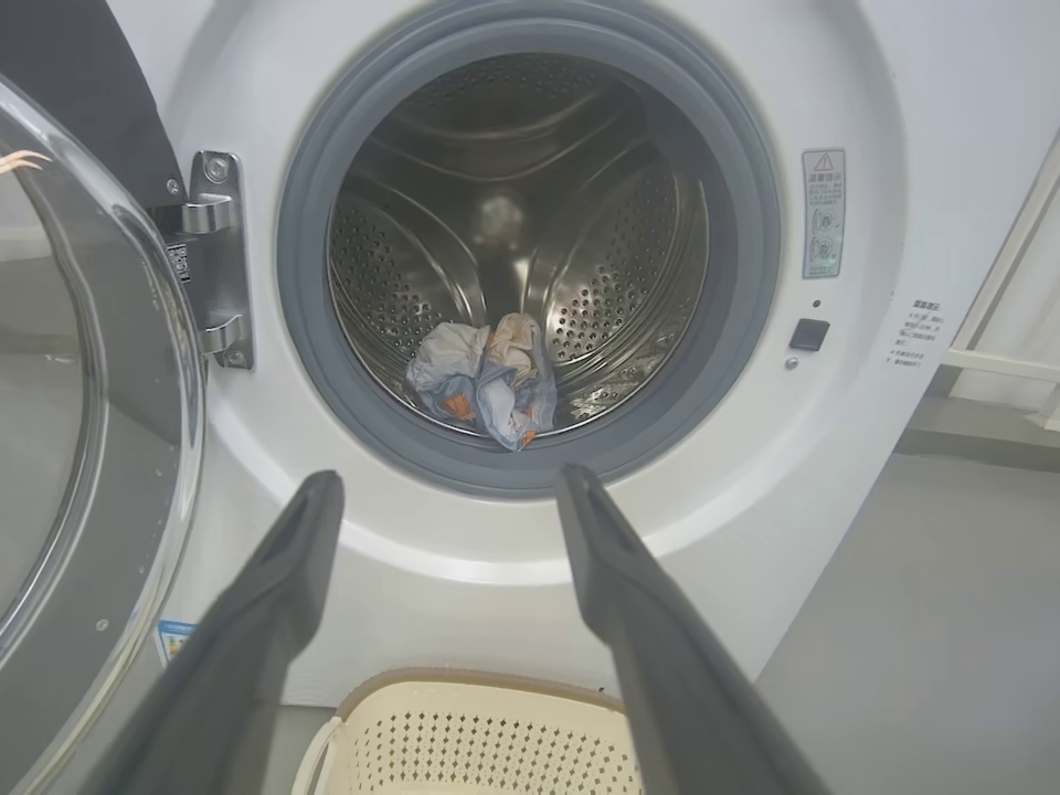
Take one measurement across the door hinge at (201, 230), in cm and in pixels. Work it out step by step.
Real size ≈ 12.0 cm
Endpoints: (196, 153), (211, 354)
Apparent size = √((211 − 196)² + (354 − 153)²) = 202 px
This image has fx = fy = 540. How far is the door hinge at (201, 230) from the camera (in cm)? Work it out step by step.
Depth = focal length × real size / apparent size = 540 × 12.0 / 202 = 32.1 cm
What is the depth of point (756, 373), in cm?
38.3
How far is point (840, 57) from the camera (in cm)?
28.7
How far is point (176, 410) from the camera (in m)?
0.210
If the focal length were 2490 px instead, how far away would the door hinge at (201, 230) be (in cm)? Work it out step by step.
Depth = focal length × real size / apparent size = 2490 × 12.0 / 202 = 147.9 cm
